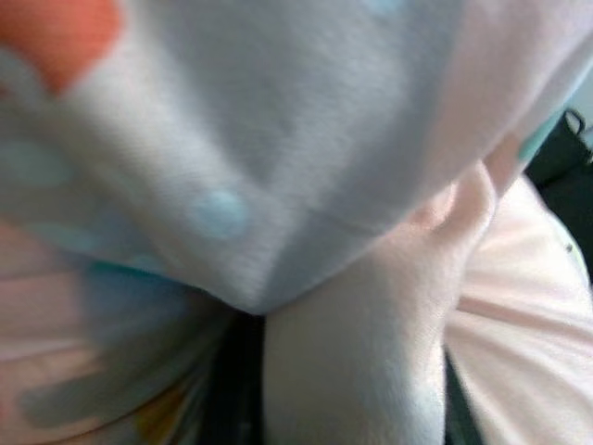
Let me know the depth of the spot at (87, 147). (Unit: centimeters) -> 6.6 centimeters
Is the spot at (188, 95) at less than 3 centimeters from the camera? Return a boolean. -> False
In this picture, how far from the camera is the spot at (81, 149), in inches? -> 2.6 inches
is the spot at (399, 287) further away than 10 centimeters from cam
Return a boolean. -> False
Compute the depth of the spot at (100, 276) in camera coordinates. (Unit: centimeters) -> 7.8 centimeters
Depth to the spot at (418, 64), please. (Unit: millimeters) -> 68 millimeters
